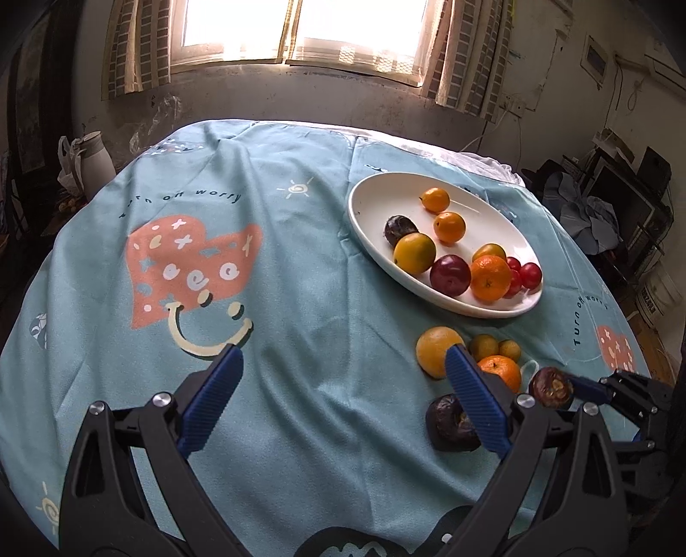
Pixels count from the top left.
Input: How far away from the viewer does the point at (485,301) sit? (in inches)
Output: 9.5 in
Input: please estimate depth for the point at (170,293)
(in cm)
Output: 18.6 cm
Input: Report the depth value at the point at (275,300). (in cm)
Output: 18.1 cm
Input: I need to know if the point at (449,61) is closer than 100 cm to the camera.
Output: yep
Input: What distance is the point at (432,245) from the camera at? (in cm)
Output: 23.1 cm
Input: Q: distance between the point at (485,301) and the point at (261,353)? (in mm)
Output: 215 mm
